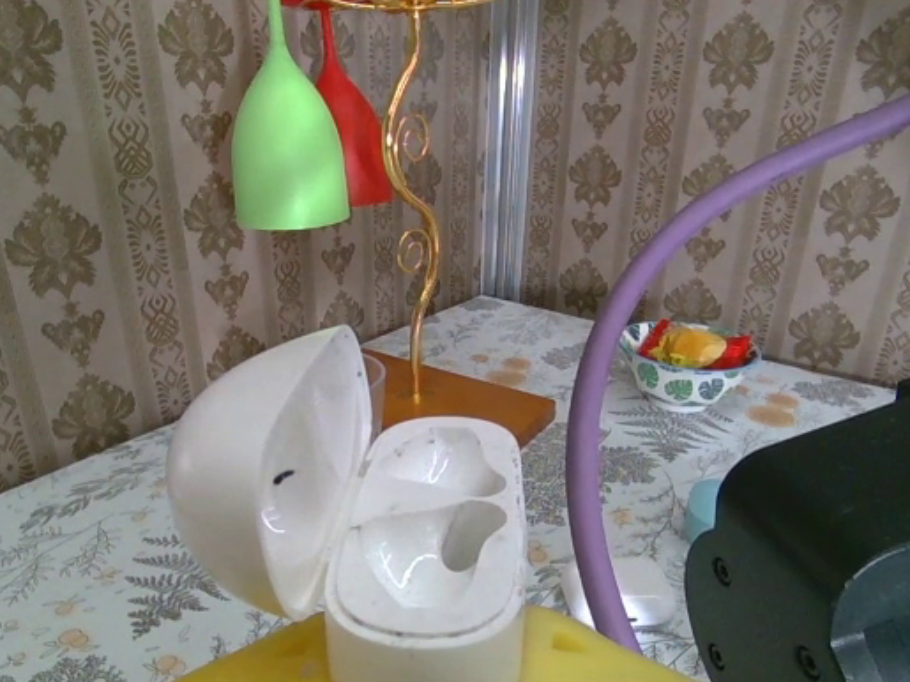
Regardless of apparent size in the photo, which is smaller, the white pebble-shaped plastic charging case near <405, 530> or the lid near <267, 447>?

The lid.

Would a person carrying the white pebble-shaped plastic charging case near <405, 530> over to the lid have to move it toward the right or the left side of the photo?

Left.

